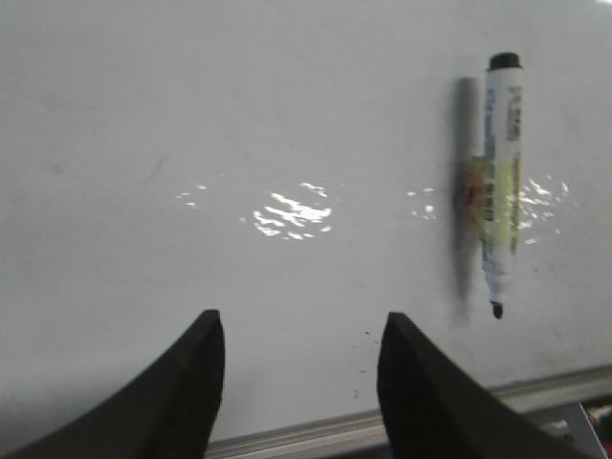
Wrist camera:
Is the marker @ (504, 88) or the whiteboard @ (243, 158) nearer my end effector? Of the whiteboard and the marker, the fingertips are closer to the whiteboard.
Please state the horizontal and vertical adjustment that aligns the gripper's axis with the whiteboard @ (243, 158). To line the gripper up with the whiteboard @ (243, 158) in its own frame, it should move 2.6 cm left and 2.1 cm up.
